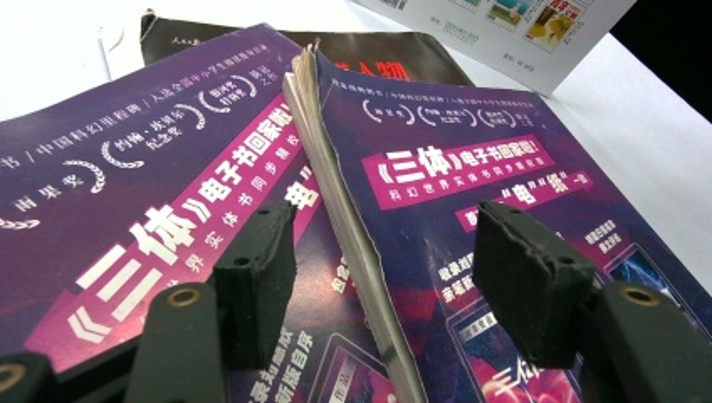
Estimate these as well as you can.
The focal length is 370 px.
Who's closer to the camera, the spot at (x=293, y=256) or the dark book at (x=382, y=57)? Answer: The spot at (x=293, y=256)
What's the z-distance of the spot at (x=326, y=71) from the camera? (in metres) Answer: 0.162 metres
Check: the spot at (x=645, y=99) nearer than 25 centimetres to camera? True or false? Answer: False
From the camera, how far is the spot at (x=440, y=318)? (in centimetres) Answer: 12.0 centimetres
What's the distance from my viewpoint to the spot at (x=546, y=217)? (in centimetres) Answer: 17.4 centimetres
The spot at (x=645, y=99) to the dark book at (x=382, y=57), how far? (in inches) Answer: 13.4 inches
